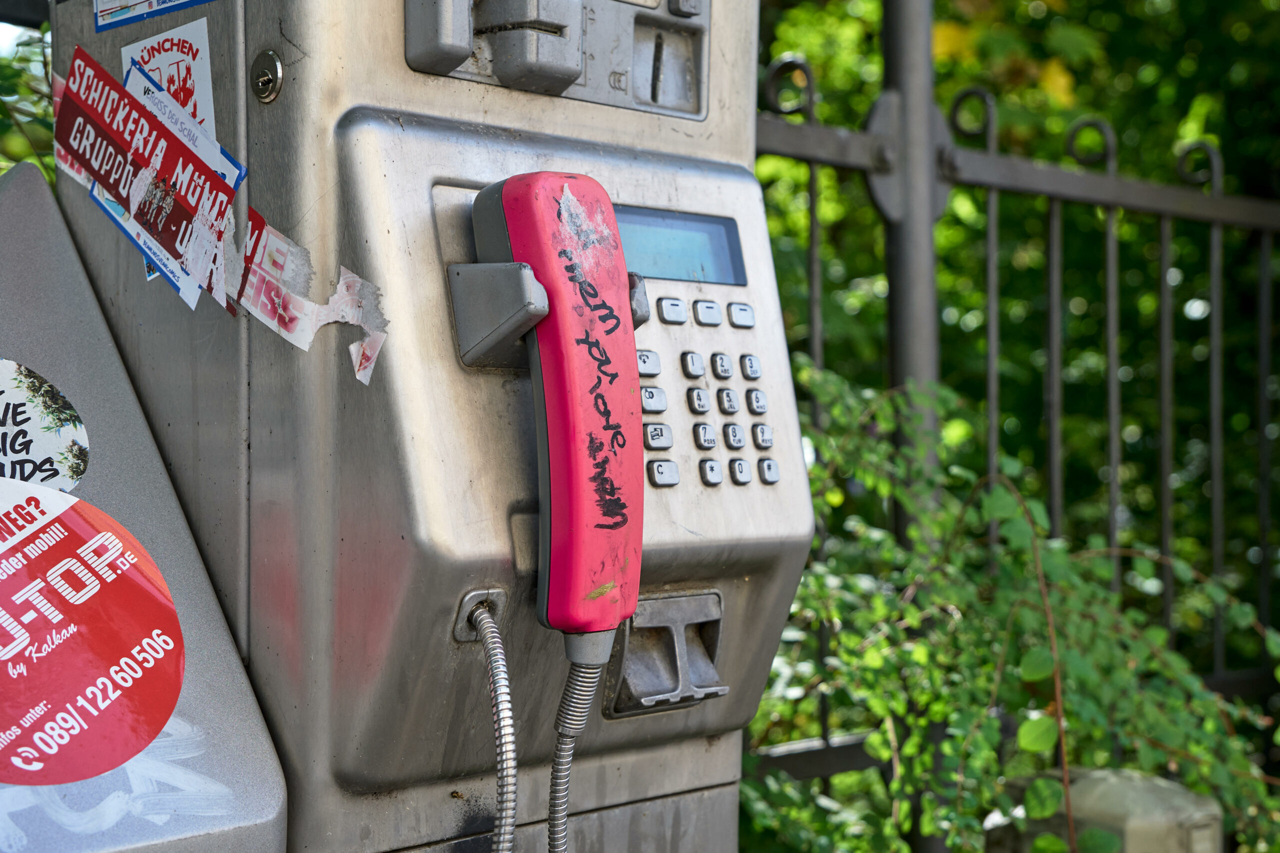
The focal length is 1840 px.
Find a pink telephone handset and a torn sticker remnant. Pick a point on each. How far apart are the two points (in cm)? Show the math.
Pink telephone handset: at (576, 394), depth ≈ 79.7 cm
Torn sticker remnant: at (292, 289), depth ≈ 79.5 cm
Offset in the image plane ≈ 13.1 cm
Depth offset = 79.7 − 79.5 = 0.2 cm
Distance = √(offset in the image plane² + depth offset²) = √(13.1² + 0.2²) = 13.1 cm
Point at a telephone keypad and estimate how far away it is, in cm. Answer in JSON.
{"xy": [703, 397], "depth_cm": 88.4}
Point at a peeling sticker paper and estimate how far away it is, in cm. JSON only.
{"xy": [151, 170], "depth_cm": 85.7}
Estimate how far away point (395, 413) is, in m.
0.773
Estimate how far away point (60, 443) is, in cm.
82.5
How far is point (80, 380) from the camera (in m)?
0.849
